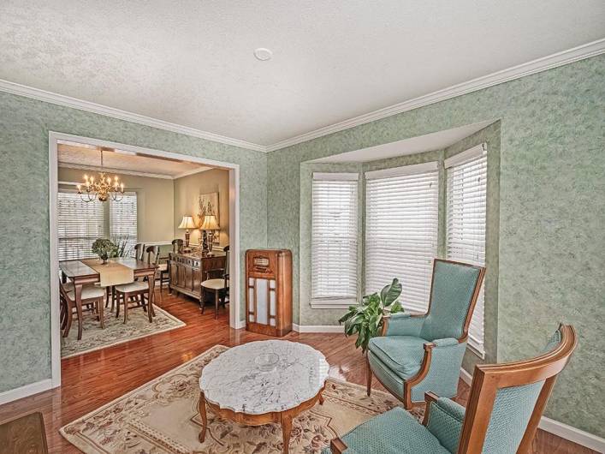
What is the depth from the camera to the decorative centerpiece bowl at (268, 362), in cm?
222.1
